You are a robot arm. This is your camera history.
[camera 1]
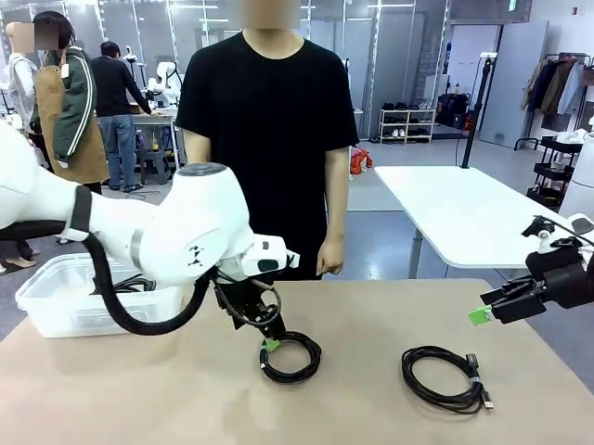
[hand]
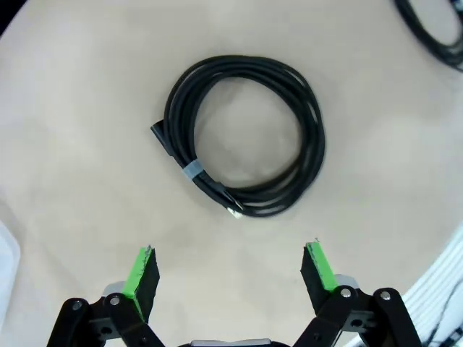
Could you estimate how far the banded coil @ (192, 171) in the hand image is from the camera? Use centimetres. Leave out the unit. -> 21.1
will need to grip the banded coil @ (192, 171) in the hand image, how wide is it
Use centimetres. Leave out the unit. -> 14.6
